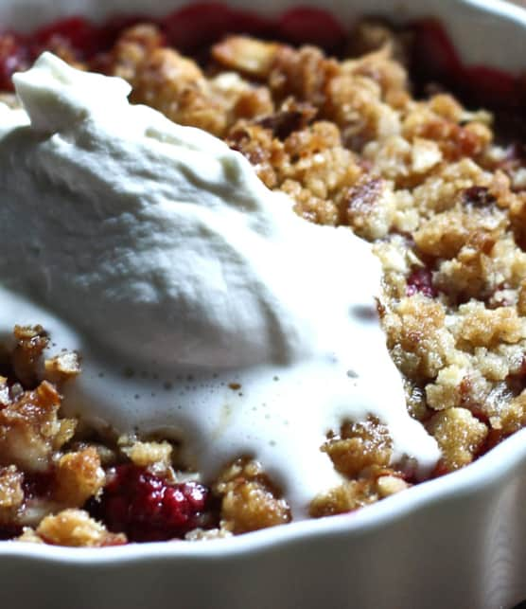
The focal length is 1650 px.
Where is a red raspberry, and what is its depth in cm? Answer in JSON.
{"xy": [150, 506], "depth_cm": 29.9}
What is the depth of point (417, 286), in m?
0.34
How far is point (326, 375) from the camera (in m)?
0.31
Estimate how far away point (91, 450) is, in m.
0.31
